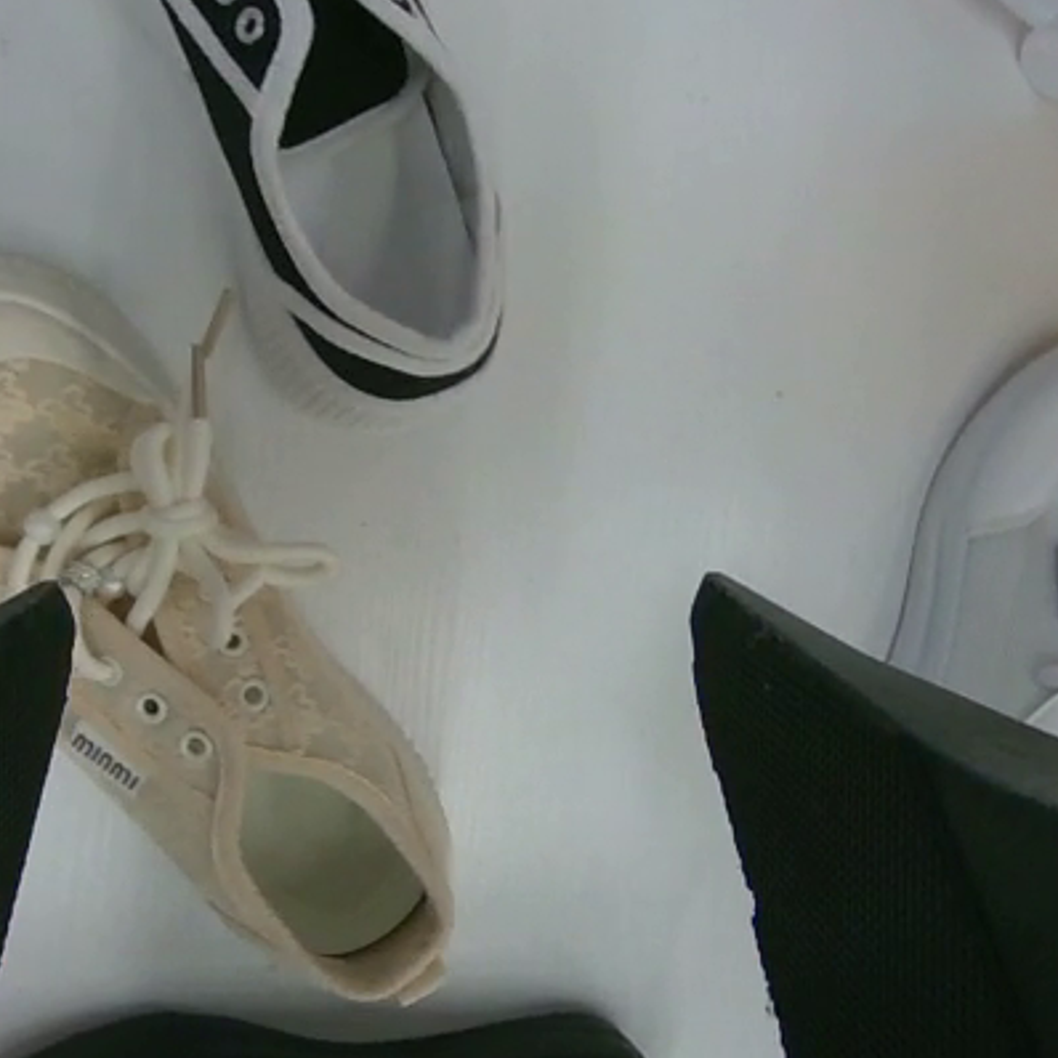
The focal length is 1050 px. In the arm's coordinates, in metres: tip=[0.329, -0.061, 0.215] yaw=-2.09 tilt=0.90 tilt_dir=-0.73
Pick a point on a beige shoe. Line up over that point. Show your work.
Beige shoe: at (46, 458)
Where the gripper would land: (251, 536)
Gap right in the picture ≈ -0.053 m
Gap up in the picture ≈ 0.020 m
Picture right, in the arm's axes = (cos(yaw), sin(yaw)) = (cos(-2.09), sin(-2.09)) = (-0.496, -0.868)
Picture up, in the arm's axes = (-sin(yaw), cos(yaw)) = (0.868, -0.496)
Move = gap right × picture right + gap up × picture up = -0.053 × (-0.496, -0.868) + 0.020 × (0.868, -0.496) = (0.044, 0.036) m
New position = tip + move = (0.329, -0.061) + (0.044, 0.036) = (0.373, -0.025) m
Distance to move = √(0.044² + 0.036²) = 0.057 m
Already lined up (within 0.02 m)? 0.057 ≥ 0.02, so no
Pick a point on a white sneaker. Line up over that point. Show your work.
White sneaker: at (1051, 596)
Where the gripper would land: (251, 536)
Gap right in the picture ≈ 0.294 m
Gap up in the picture ≈ -0.031 m
Picture right, in the arm's axes = (cos(yaw), sin(yaw)) = (cos(-2.09), sin(-2.09)) = (-0.496, -0.868)
Picture up, in the arm's axes = (-sin(yaw), cos(yaw)) = (0.868, -0.496)
Move = gap right × picture right + gap up × picture up = 0.294 × (-0.496, -0.868) + (-0.031) × (0.868, -0.496) = (-0.173, -0.240) m
New position = tip + move = (0.329, -0.061) + (-0.173, -0.240) = (0.156, -0.301) m
Distance to move = √((-0.173)² + (-0.240)²) = 0.296 m
Already lined up (within 0.02 m)? 0.296 ≥ 0.02, so no
